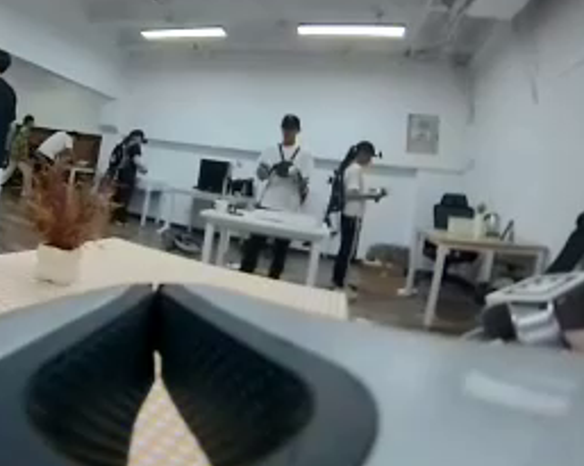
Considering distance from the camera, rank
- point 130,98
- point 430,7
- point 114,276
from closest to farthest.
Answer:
point 114,276, point 430,7, point 130,98

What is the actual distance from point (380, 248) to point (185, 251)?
2690 millimetres

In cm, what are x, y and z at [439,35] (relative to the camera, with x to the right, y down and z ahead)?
(213.8, -238.8, 426.1)

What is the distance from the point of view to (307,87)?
487.7 centimetres

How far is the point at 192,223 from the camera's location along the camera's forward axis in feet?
16.984

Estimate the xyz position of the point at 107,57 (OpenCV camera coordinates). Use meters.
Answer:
(-2.754, -2.668, 4.319)

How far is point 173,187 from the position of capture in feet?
15.232

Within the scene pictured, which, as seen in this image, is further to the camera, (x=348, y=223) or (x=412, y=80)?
(x=412, y=80)

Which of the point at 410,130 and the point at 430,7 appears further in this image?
the point at 410,130

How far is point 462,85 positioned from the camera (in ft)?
16.120

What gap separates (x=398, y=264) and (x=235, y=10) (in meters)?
4.110

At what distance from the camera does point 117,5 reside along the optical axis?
3604 mm

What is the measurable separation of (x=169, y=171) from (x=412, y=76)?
12.856 feet

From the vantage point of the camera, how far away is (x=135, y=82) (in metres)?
4.843

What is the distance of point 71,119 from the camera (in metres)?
4.596

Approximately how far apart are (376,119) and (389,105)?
0.921ft

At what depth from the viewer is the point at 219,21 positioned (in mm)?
4162

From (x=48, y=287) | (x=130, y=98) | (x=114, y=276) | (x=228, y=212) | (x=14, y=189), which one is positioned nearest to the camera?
(x=48, y=287)

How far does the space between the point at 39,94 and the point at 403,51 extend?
575.4 cm

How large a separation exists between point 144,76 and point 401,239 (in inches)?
183.39

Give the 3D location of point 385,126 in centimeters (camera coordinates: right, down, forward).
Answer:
(137.5, -143.0, 499.9)

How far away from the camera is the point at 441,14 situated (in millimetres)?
3907

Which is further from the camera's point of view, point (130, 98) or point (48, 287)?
point (130, 98)
